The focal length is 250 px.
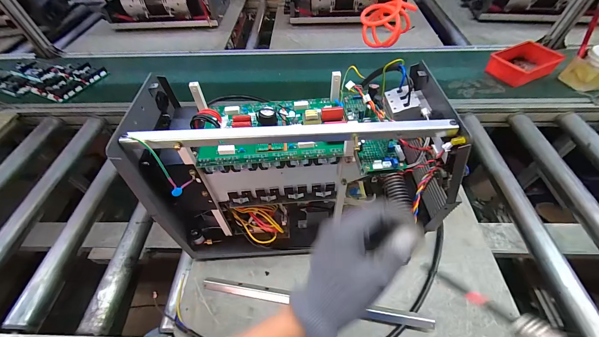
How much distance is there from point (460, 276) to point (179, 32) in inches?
52.53

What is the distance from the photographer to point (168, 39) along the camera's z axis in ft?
3.622

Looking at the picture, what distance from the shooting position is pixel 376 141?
369 mm

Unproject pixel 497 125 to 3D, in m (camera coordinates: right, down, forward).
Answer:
(0.628, -0.138, 0.805)

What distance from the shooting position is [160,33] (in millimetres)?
1143

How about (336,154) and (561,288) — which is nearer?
(336,154)

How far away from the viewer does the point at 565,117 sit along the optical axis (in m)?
0.767

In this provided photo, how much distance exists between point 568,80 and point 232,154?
109.2 cm

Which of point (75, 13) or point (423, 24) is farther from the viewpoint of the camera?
point (75, 13)

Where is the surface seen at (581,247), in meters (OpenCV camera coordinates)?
(0.794, 0.222, 0.715)

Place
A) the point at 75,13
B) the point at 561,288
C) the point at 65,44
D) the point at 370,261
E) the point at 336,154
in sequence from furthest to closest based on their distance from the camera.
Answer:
1. the point at 75,13
2. the point at 65,44
3. the point at 561,288
4. the point at 336,154
5. the point at 370,261

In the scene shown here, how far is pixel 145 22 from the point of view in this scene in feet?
3.834

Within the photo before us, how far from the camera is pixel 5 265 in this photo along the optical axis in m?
0.574

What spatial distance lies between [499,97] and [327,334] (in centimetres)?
93.2

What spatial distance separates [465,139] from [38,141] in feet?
3.677

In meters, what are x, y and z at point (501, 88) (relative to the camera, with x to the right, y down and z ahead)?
(0.657, -0.261, 0.827)

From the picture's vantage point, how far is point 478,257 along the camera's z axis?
493mm

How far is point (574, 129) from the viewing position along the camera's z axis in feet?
2.451

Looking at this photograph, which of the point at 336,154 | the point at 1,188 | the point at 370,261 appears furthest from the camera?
the point at 1,188

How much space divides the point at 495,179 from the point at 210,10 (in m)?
1.233

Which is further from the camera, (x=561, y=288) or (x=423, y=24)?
(x=423, y=24)

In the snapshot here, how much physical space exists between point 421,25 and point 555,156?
0.747m

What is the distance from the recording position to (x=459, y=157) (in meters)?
0.308
